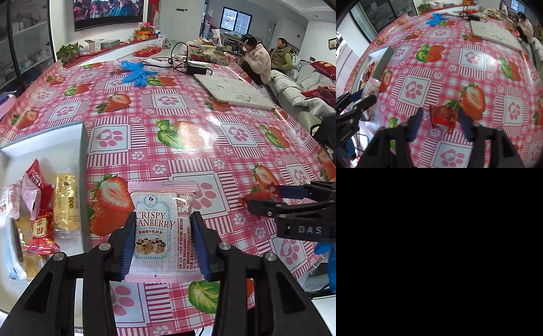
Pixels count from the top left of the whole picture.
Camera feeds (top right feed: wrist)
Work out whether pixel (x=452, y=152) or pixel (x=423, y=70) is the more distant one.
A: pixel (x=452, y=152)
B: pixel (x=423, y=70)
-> B
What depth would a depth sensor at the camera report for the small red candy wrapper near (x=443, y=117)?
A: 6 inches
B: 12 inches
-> A
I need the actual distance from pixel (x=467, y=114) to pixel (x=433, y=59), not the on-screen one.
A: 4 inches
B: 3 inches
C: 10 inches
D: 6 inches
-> D
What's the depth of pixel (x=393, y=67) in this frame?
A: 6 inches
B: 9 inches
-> B
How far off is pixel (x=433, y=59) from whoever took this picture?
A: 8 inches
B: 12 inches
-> A
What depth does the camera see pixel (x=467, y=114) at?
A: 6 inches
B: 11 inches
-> A
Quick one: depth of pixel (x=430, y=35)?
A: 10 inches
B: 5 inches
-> A
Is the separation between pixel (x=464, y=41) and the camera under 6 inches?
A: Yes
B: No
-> B
